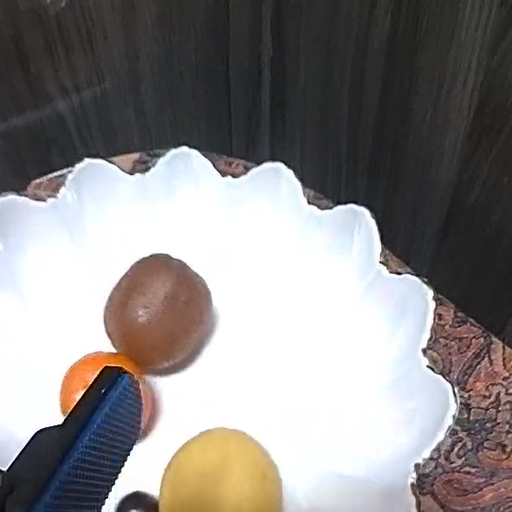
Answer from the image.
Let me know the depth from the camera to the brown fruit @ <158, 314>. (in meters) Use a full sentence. The camera is separated from the brown fruit @ <158, 314> by 0.263 m.
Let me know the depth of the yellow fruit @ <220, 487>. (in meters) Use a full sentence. The camera is separated from the yellow fruit @ <220, 487> by 0.191 m.
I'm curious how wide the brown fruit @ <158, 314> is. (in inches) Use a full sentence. A grasp on the brown fruit @ <158, 314> requires a jaw opening of about 2.2 in.
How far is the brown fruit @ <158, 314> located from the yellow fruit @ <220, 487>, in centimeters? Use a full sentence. The brown fruit @ <158, 314> and the yellow fruit @ <220, 487> are 10.2 cm apart.
